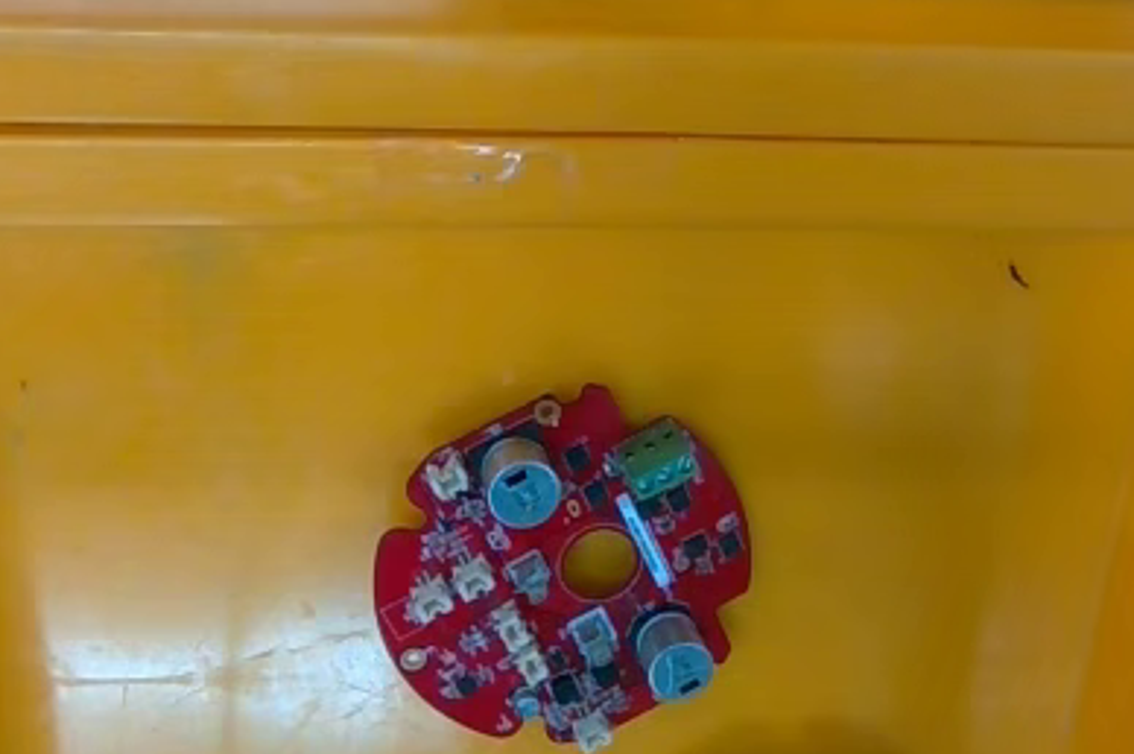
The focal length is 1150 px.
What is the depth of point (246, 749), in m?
0.300
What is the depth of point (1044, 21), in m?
0.215
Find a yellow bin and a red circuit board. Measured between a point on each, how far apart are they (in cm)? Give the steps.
Yellow bin: pixel (986, 147), depth ~ 18.9 cm
Red circuit board: pixel (454, 609), depth ~ 27.1 cm
Gap across the image ~ 13.8 cm
Depth gap = 27.1 - 18.9 = 8.2 cm
Distance = sqrt(gap across the image**2 + depth gap**2) = sqrt(13.8**2 + 8.2**2) = 16.1 cm
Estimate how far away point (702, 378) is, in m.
0.271
